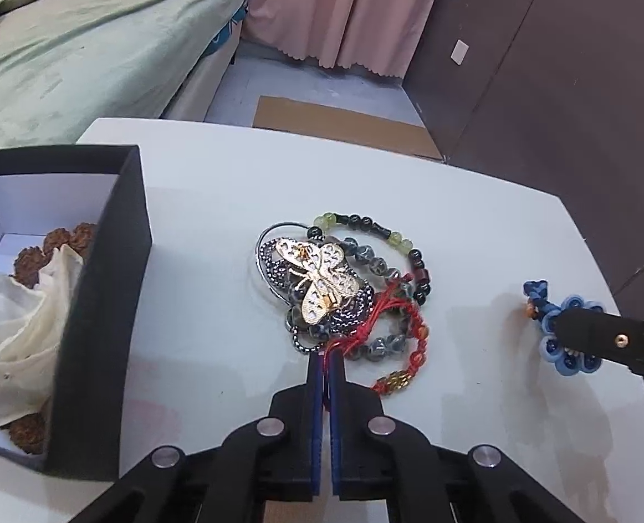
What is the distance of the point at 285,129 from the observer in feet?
3.52

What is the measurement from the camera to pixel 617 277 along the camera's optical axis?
476mm

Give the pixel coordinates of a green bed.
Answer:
(49, 58)

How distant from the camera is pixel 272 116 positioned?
3.662 feet

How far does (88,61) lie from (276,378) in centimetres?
43.3

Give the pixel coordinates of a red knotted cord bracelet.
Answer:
(419, 359)

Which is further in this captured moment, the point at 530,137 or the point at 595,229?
the point at 530,137

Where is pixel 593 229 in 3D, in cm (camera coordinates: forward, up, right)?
(54.6, 7.3, 56.7)

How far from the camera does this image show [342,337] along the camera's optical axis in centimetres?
14.5

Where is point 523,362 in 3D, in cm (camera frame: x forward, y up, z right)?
(16.7, -5.8, 11.7)

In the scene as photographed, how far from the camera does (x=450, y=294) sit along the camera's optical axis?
0.610ft

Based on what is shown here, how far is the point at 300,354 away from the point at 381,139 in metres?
1.15

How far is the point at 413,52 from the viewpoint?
1371 millimetres

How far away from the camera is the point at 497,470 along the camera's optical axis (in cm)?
5.6

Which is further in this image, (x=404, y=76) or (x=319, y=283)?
(x=404, y=76)

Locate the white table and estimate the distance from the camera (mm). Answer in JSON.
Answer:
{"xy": [215, 235], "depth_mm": 173}

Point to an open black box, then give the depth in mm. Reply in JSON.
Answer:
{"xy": [103, 292], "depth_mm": 96}

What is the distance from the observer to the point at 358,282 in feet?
0.52

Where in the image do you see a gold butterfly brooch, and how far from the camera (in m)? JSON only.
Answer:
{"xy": [323, 282], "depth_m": 0.151}

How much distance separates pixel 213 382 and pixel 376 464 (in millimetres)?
84

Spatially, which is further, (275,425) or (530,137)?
(530,137)

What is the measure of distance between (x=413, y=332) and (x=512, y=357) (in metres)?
0.07
